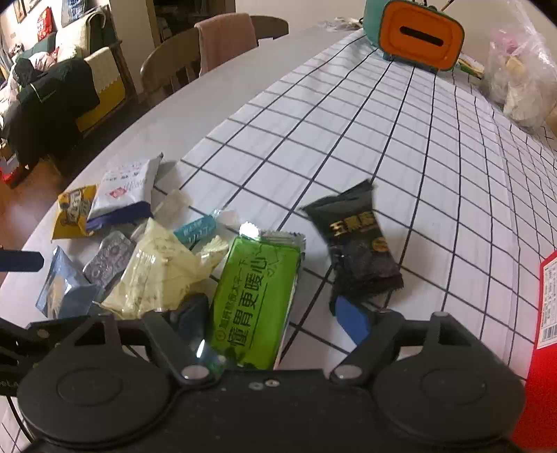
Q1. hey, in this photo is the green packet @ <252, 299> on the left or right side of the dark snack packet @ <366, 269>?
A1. Left.

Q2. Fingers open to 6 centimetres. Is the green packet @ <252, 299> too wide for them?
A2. No.

